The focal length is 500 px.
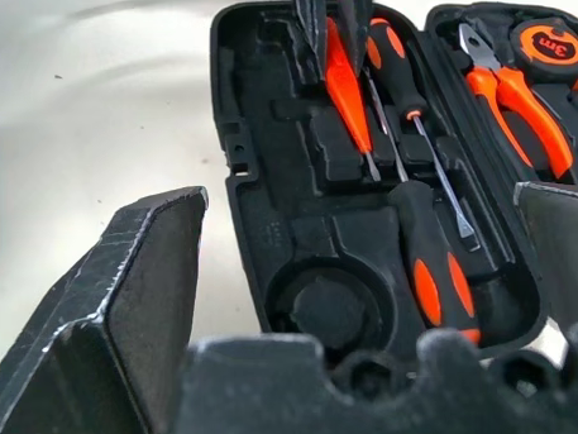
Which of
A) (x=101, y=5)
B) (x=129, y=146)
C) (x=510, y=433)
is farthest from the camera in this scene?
(x=101, y=5)

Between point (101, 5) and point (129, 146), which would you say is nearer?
point (129, 146)

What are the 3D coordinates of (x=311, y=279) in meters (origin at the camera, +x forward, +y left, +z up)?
(0.229, -0.011, -0.028)

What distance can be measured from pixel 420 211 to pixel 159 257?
0.193 metres

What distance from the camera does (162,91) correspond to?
298 millimetres

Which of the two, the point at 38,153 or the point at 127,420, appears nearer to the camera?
the point at 127,420

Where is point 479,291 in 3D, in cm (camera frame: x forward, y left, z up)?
(23.8, -9.3, -3.6)

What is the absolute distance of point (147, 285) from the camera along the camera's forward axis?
7.0 cm

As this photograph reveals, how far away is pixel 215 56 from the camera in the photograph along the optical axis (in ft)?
0.922

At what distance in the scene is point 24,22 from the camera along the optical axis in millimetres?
315

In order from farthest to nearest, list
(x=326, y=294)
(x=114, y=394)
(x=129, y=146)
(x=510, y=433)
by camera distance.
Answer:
(x=129, y=146)
(x=326, y=294)
(x=114, y=394)
(x=510, y=433)

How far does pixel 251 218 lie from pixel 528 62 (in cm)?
21.9

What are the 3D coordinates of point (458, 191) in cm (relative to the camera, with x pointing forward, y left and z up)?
(26.7, -9.3, 1.4)

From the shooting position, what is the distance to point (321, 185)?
0.264 meters

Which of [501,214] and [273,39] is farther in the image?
[273,39]

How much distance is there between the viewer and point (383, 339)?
21.3cm

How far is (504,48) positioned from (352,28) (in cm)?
11.7

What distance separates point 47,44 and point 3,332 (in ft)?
0.587

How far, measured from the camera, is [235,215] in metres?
0.229

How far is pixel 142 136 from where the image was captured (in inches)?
10.98

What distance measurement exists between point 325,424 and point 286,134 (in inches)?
9.85

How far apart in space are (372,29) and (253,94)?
0.094 meters

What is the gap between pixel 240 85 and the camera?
11.67 inches
